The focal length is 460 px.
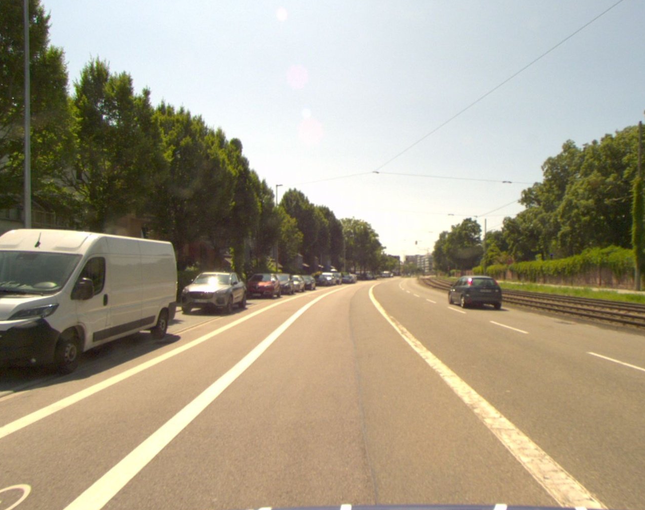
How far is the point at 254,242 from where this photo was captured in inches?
2019

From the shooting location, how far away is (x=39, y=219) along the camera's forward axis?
934 inches

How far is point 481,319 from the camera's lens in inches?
544

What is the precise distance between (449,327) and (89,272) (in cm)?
837

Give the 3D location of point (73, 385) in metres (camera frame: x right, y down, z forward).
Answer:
(-3.93, 2.09, 7.40)

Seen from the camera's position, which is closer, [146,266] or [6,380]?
[6,380]

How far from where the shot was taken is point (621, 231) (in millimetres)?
43203

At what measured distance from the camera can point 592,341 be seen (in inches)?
377

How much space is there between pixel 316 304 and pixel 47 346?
16273 mm

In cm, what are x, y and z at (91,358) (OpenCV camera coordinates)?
(-471, 214, 954)

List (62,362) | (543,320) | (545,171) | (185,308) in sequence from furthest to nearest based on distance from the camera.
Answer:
1. (545,171)
2. (185,308)
3. (543,320)
4. (62,362)

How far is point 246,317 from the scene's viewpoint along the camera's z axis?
17.5 metres

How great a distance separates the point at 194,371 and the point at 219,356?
147cm

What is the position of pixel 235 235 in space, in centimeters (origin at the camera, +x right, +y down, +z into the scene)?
(-608, -127, 3296)

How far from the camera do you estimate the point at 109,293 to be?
29.5 feet

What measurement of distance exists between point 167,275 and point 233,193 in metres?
15.7

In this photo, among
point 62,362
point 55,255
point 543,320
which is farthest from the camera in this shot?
point 543,320

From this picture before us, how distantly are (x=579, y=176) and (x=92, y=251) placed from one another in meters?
56.5

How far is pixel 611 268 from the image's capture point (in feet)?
122

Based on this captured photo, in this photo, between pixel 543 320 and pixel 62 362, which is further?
pixel 543 320

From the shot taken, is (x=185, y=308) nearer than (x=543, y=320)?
No

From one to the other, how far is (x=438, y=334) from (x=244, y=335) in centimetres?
543

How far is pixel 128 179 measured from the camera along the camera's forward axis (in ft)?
55.6
